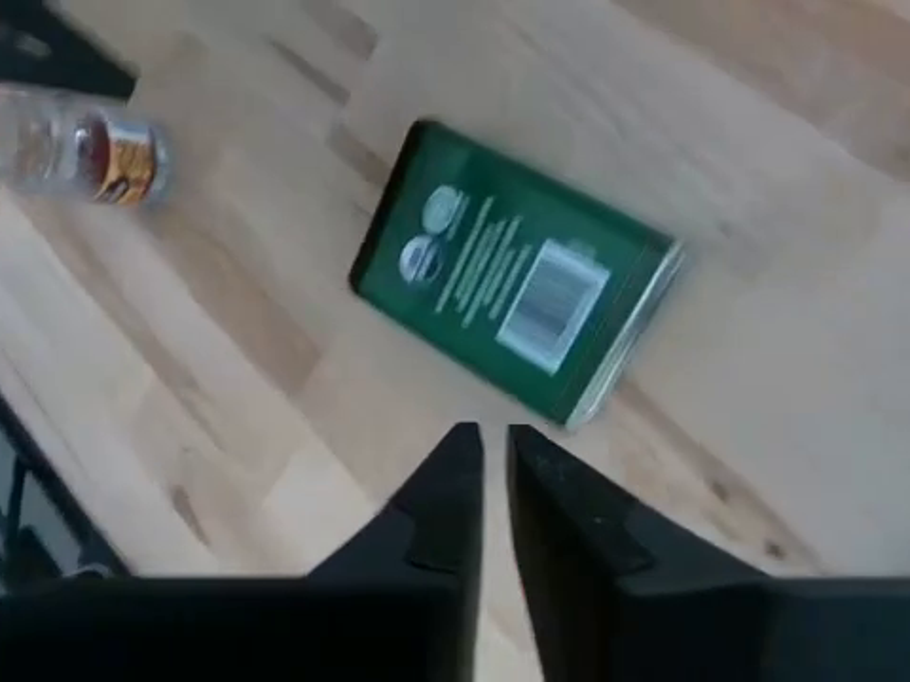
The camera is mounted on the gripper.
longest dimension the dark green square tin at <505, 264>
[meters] 0.081 m
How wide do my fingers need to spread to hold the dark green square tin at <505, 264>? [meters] 0.054 m
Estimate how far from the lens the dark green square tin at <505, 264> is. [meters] 0.163 m
